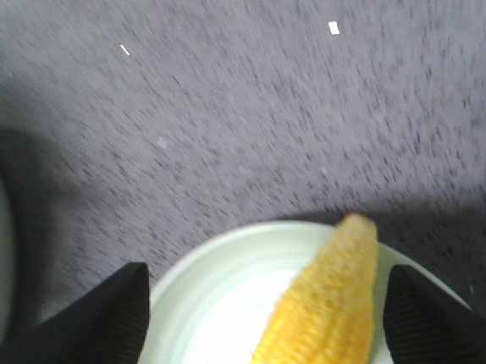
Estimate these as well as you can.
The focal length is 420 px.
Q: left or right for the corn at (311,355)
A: Right.
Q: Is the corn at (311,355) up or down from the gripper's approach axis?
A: Down.
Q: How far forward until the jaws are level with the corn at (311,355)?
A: Approx. 1.8 centimeters.
